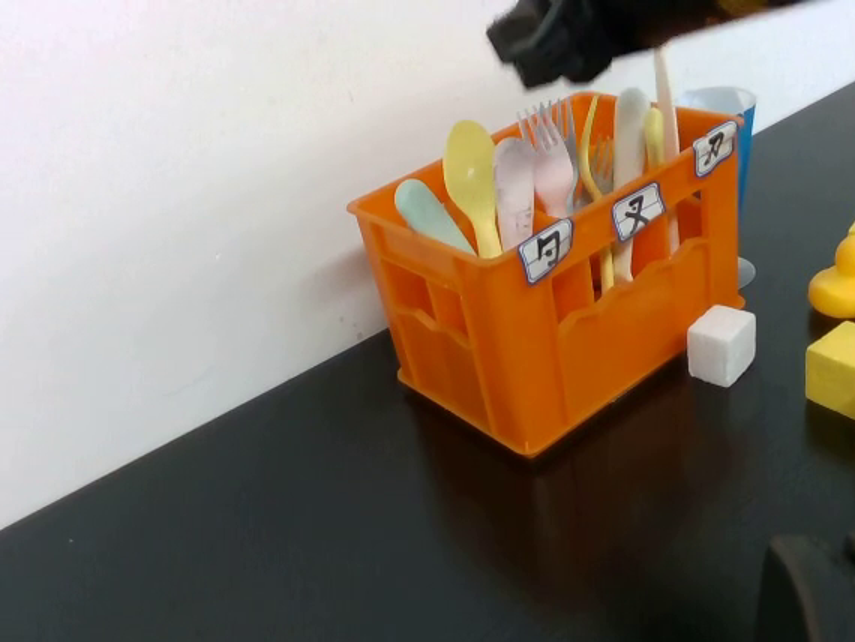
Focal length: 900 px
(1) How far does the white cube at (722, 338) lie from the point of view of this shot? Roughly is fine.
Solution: 0.53 meters.
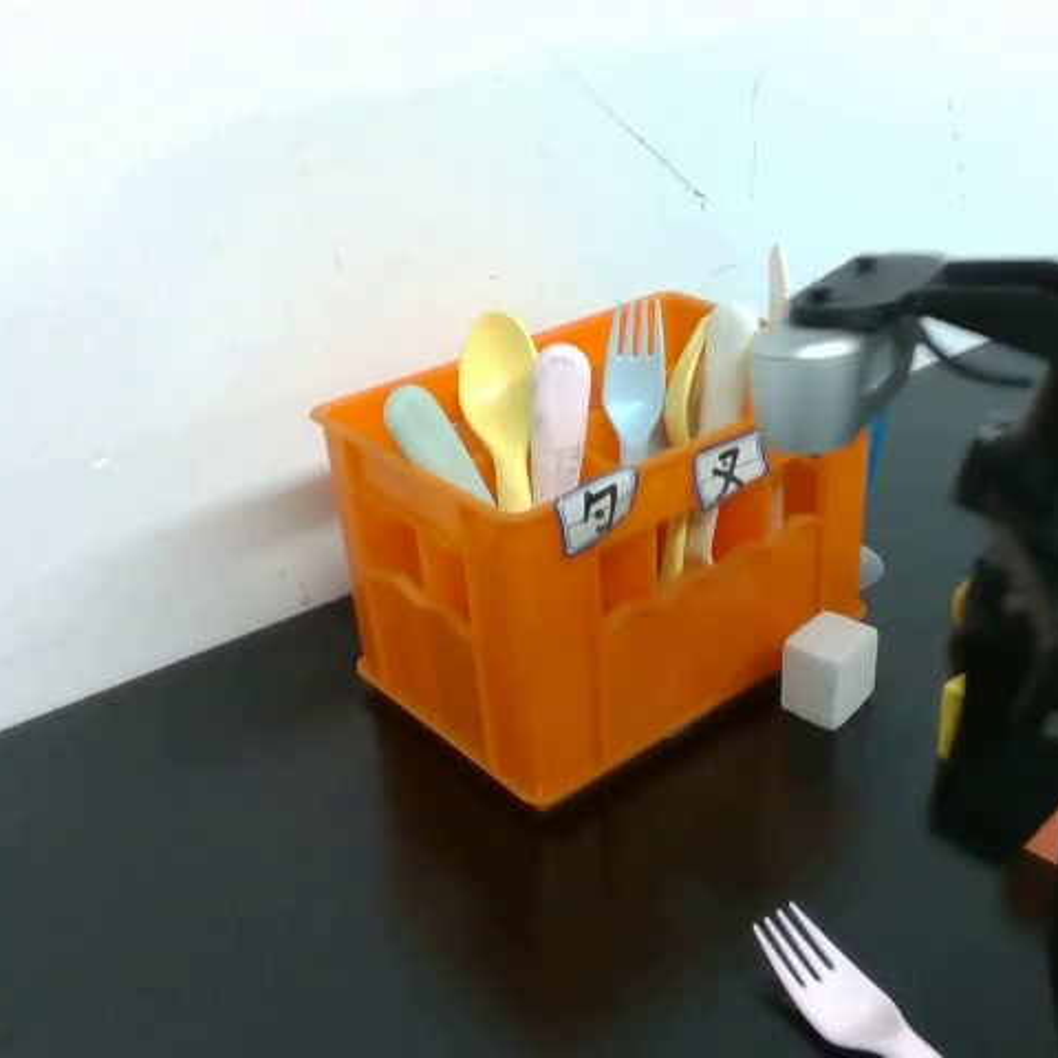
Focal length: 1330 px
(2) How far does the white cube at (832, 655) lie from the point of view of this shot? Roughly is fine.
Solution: 0.55 meters.
